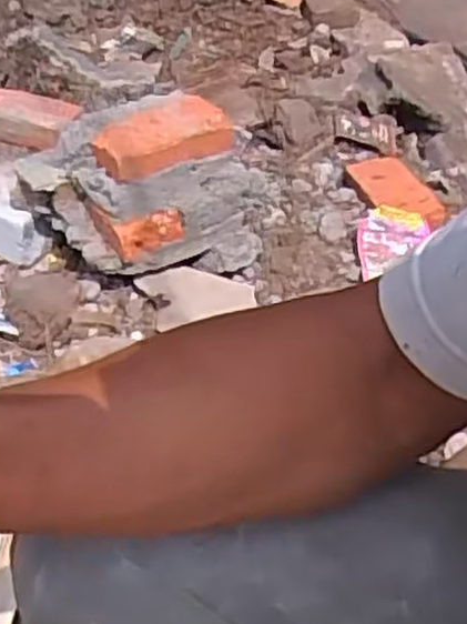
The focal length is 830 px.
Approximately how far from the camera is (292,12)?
1.665 meters

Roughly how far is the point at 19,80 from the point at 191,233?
43.2cm

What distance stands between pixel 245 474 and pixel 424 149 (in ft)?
3.650

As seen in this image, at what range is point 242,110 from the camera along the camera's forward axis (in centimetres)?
133.6

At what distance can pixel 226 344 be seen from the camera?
345mm

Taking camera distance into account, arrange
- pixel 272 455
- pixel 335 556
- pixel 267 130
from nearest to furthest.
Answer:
pixel 272 455, pixel 335 556, pixel 267 130

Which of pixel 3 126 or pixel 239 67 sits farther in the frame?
pixel 239 67

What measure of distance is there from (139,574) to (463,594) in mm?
141

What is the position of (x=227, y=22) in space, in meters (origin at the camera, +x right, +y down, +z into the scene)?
(-0.010, -0.557, 1.568)

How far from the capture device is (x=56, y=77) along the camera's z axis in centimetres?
115.4

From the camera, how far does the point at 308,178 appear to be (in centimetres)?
120.5

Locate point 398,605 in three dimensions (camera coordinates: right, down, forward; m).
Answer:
(0.069, 0.122, 0.368)

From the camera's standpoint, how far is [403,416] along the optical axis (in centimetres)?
36.0

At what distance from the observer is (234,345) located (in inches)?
13.52

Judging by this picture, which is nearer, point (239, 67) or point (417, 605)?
point (417, 605)

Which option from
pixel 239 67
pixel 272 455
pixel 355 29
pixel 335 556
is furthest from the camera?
pixel 355 29

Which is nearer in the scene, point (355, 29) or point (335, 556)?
point (335, 556)

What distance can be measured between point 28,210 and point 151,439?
29.90 inches

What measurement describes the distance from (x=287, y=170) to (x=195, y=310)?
1.139ft

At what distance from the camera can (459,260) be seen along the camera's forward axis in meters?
0.327

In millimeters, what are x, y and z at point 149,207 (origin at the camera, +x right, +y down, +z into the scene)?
(-95, -119, 931)

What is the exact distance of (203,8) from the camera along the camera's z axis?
158.4 cm

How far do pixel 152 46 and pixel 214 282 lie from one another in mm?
685
